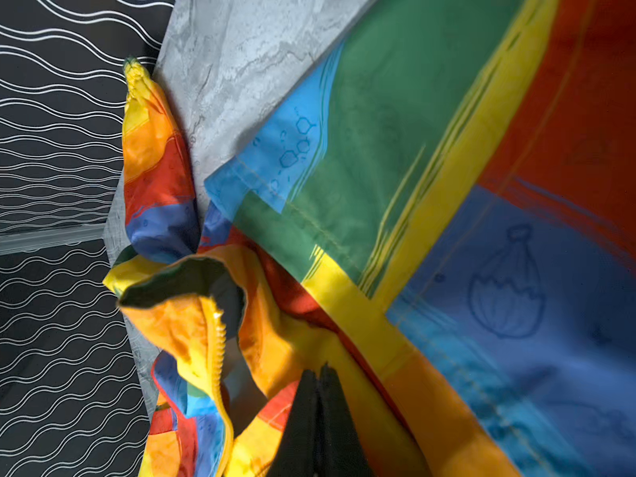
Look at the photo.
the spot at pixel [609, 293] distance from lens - 2.8 inches
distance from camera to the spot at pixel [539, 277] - 3.2 inches
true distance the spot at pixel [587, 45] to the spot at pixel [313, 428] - 4.7 inches
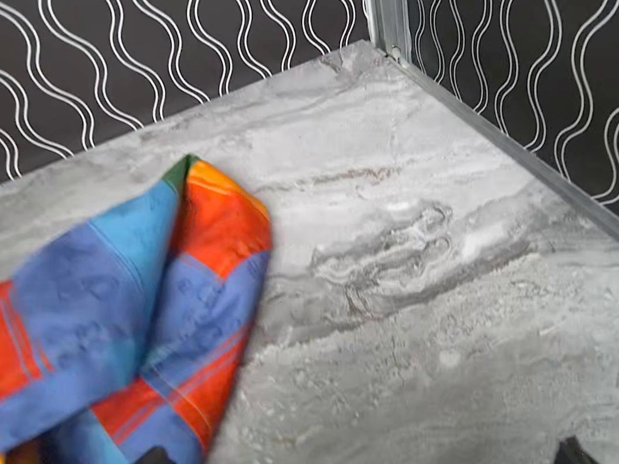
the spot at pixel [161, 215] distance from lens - 11.1 inches
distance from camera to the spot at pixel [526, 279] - 8.4 inches
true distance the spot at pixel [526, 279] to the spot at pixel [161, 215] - 9.4 inches
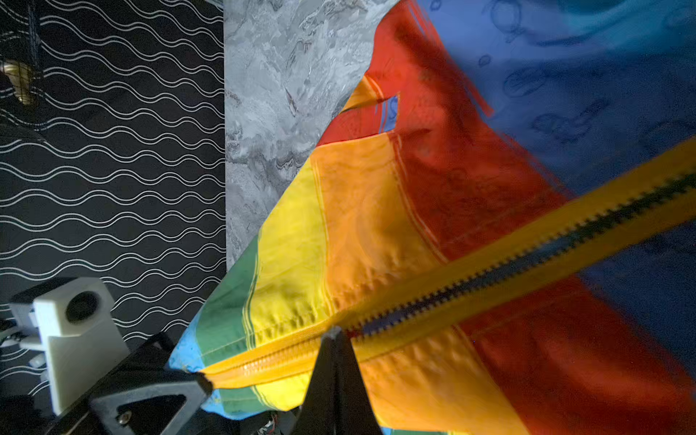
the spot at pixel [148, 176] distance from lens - 20.9 inches
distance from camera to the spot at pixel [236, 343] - 5.4 inches
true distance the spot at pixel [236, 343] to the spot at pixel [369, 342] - 3.2 inches
